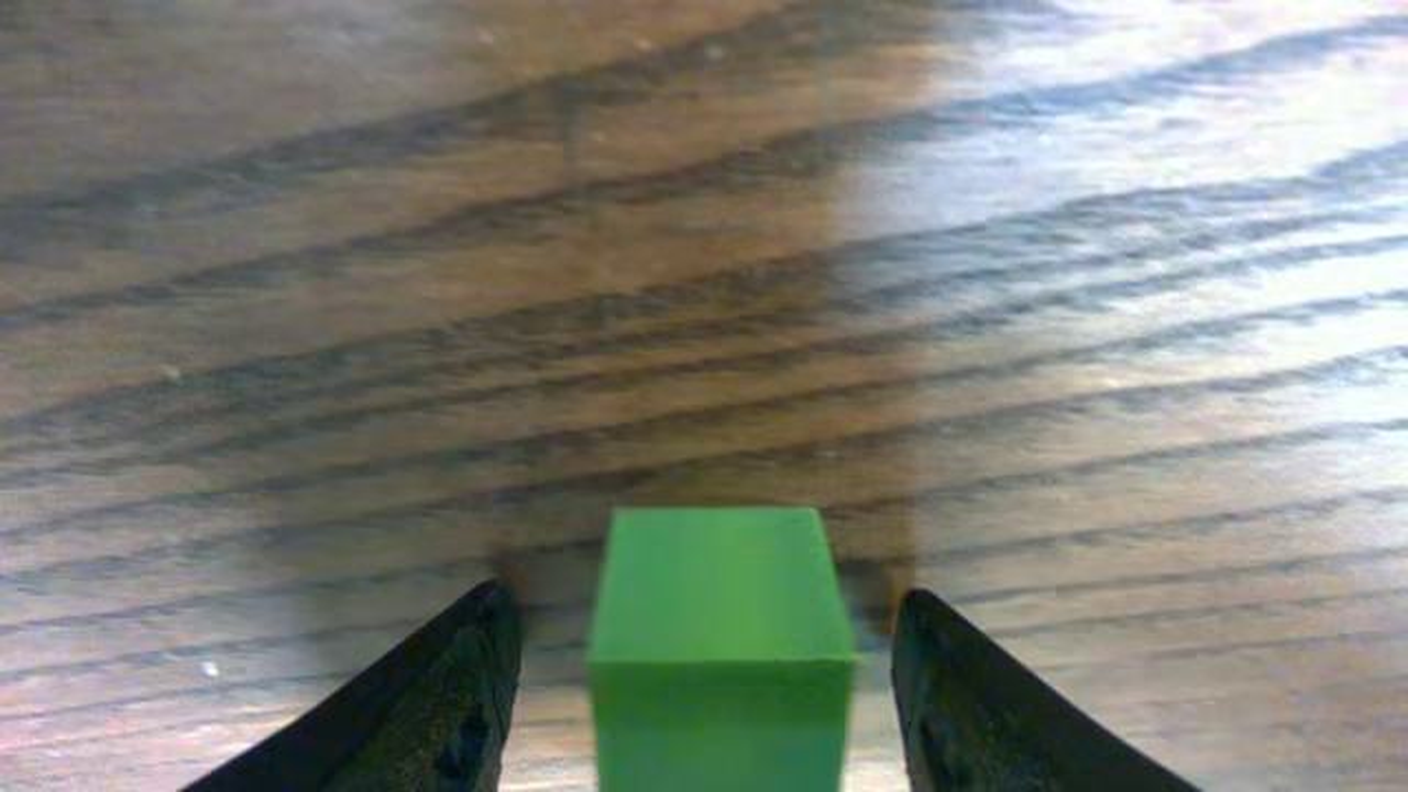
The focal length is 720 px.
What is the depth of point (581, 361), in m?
0.08
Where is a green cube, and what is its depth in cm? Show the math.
Location: (722, 645)
Endpoints: (590, 649), (854, 649)
Size in the image = 854 - 590 = 264 px
True size ≈ 2.6 cm
Depth = focal length × true size / size in the image = 720 × 2.6 / 264 = 7.1 cm
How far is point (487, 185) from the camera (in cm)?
7.5
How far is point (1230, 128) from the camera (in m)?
0.07
